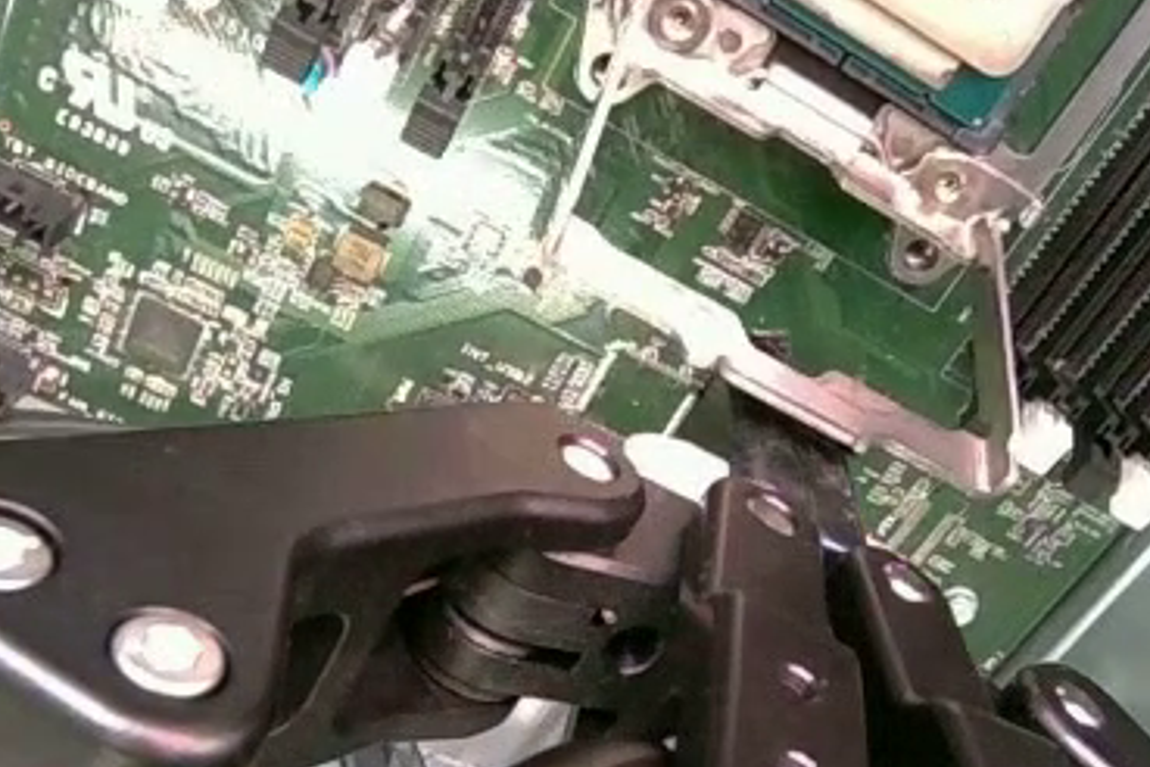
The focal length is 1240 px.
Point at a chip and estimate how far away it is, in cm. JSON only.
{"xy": [163, 338], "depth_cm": 20.4}
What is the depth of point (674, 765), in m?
0.086
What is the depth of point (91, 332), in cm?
20.4
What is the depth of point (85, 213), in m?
0.193
